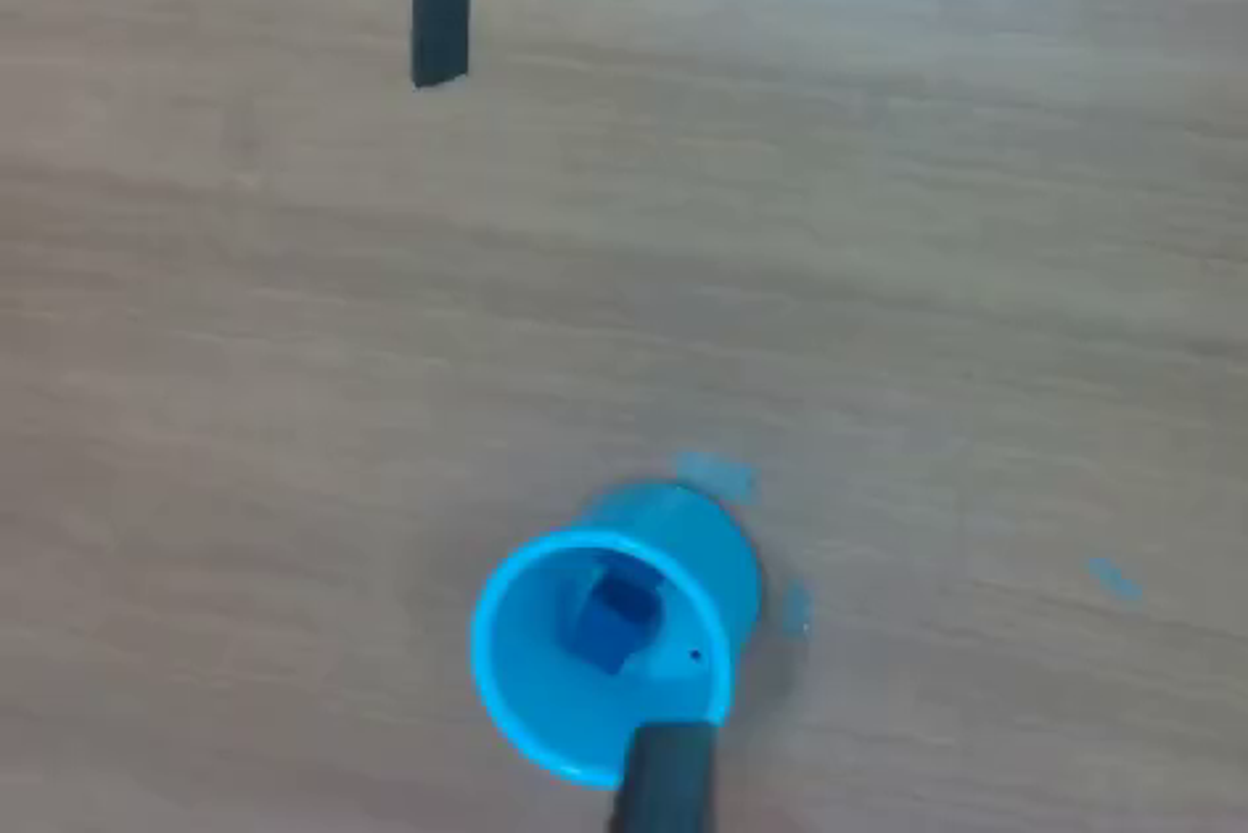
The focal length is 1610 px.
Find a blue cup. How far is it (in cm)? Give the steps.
Location: (614, 622)
Edge pixels: (492, 718), (752, 550)
Span in the image = √((752 - 492)² + (718 - 550)²) = 310 px
Real span ≈ 11.3 cm
Distance from the camera = focal length × real span / span in the image = 1610 × 11.3 / 310 = 58.7 cm
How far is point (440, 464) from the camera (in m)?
0.66
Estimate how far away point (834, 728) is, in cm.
65.3
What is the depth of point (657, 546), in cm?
57.4
